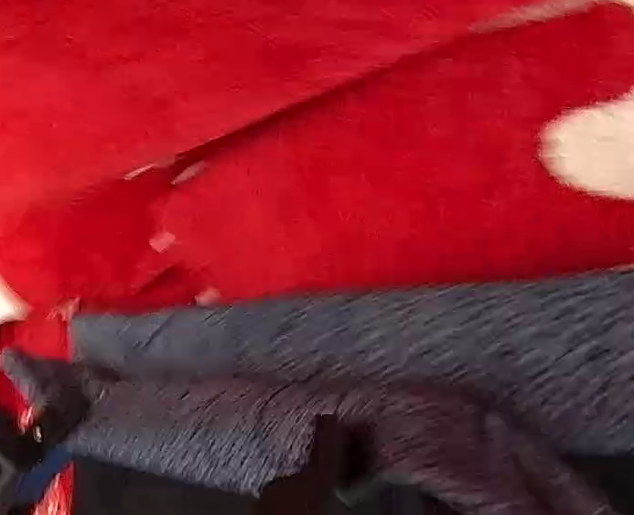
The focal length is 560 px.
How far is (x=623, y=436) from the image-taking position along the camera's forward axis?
9.8 centimetres

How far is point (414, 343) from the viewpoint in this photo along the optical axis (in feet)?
0.42

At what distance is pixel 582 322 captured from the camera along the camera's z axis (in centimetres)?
10.5

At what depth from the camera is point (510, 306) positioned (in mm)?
114

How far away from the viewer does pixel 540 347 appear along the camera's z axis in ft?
0.36

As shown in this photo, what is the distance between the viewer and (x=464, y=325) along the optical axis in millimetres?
121

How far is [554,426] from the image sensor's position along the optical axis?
10.7 cm

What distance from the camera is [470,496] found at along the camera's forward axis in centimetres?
9.2
